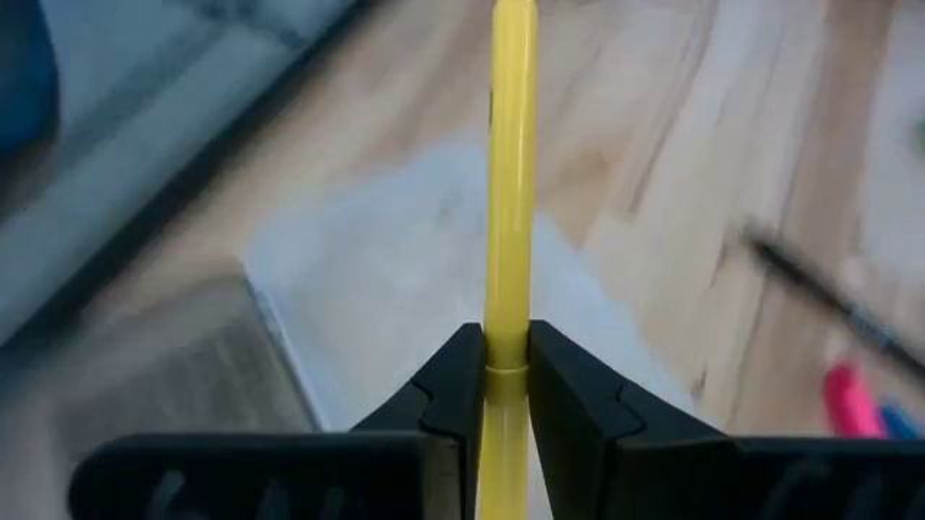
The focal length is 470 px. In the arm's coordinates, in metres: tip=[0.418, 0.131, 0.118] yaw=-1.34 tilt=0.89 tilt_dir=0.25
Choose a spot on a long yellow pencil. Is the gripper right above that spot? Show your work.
Long yellow pencil: at (509, 188)
Spot straight below the gripper: (509, 346)
Error right in the picture ~ 0.000 m
Error up in the picture ~ 0.023 m
Picture right, in the arm's axes = (cos(yaw), sin(yaw)) = (cos(-1.34), sin(-1.34)) = (0.229, -0.973)
Picture up, in the arm's axes = (-sin(yaw), cos(yaw)) = (0.973, 0.229)
Move = error right * picture right + error up * picture up = 0.000 * (0.229, -0.973) + 0.023 * (0.973, 0.229) = (0.022, 0.005) m
New position = tip + move = (0.418, 0.131) + (0.022, 0.005) = (0.440, 0.136) m
Length of the move = sqrt(0.022**2 + 0.005**2) = 0.023 m
Lined up (within 0.02 m)? 0.023 >= 0.02, so no
